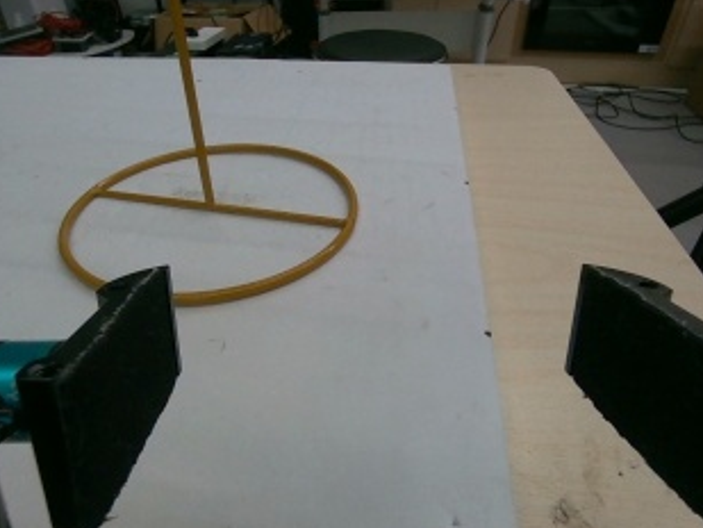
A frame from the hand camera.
[request] Which one is more in the foreground, the surface at (x=326, y=479) or the surface at (x=547, y=417)?
[reply] The surface at (x=326, y=479) is closest.
[request] Taking 0.4 m as the threshold, is the surface at (x=126, y=265) beyond it from the camera? True or false?
[reply] false
[request] Which lies at the greater depth: the surface at (x=244, y=363) or the surface at (x=476, y=190)?
[reply] the surface at (x=476, y=190)
[request] Which of the surface at (x=217, y=292) and the surface at (x=462, y=479) is at the greater distance from the camera?
[reply] I'd go with the surface at (x=217, y=292).
